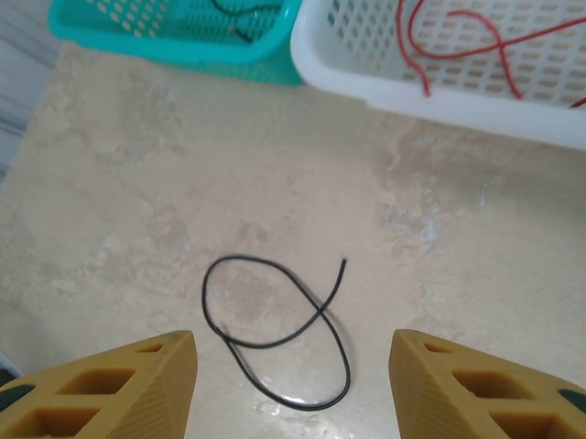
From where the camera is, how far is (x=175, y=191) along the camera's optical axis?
1.217ft

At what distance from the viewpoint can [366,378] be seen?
267 mm

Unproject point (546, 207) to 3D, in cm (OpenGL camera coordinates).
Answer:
(17.4, 0.7, -24.4)

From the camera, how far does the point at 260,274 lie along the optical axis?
0.316 meters

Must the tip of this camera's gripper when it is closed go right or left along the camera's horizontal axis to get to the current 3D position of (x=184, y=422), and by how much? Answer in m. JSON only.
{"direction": "left", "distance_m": 0.027}

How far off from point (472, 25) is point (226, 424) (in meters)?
0.381

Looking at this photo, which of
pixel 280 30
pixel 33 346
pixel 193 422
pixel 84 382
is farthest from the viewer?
pixel 33 346

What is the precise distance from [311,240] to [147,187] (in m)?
0.197

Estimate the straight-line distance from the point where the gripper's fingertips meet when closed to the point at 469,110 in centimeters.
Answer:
14.5

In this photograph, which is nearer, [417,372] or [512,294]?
[417,372]

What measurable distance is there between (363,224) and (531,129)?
14.5cm

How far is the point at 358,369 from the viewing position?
27.1 centimetres

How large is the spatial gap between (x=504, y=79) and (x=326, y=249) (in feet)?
0.605

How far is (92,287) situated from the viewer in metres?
0.391

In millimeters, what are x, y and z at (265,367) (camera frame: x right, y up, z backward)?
(-21, -125, -299)

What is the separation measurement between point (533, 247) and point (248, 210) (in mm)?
224

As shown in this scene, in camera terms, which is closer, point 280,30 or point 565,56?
point 280,30

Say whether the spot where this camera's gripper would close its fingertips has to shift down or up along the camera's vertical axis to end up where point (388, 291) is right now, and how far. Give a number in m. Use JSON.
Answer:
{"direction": "down", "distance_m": 0.022}

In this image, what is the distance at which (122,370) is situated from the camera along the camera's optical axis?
0.072 meters

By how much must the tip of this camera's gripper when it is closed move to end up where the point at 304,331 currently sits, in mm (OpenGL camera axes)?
(10, -59, -198)

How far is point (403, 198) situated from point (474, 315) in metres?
0.098

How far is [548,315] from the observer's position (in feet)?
0.762

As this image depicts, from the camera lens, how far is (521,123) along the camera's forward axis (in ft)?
0.540

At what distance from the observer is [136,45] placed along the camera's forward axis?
27.7cm

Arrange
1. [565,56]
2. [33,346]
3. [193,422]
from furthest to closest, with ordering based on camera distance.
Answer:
[33,346], [193,422], [565,56]

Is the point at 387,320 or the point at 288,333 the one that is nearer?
the point at 387,320

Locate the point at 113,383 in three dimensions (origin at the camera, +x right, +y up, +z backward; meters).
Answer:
(-0.037, -0.034, -0.074)
